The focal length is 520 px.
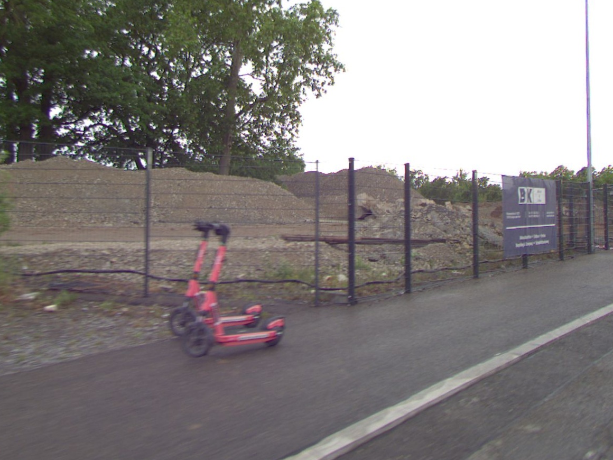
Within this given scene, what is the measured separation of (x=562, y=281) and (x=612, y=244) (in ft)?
32.2

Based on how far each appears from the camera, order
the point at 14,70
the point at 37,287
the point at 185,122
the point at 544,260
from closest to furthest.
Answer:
1. the point at 37,287
2. the point at 544,260
3. the point at 14,70
4. the point at 185,122

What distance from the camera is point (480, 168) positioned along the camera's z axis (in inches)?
422

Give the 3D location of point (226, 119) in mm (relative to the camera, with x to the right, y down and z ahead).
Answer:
(-5513, -7286, 35314)

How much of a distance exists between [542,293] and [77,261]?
25.4 ft

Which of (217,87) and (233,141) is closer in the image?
(217,87)

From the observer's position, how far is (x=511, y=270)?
1146 centimetres

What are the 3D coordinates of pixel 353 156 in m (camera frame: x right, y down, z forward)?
(0.68, -1.03, 7.66)

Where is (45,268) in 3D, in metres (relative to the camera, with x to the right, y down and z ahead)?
(-4.27, 0.60, 8.41)

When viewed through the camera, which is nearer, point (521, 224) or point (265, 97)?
point (521, 224)

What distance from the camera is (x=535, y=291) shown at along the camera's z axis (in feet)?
29.2

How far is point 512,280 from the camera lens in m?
10.0

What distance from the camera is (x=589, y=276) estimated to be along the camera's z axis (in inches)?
419

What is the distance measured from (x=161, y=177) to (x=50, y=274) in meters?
17.8

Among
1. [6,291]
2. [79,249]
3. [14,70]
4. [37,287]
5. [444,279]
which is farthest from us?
[14,70]

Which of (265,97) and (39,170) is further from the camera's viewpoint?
(265,97)

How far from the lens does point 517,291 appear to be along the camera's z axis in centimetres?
888

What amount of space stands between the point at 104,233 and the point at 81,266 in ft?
16.8

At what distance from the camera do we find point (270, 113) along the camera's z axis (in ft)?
120

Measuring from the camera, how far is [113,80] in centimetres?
2793

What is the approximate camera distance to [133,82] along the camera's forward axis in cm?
2896

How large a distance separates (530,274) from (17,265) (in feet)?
31.6

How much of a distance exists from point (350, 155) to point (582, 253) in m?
10.8
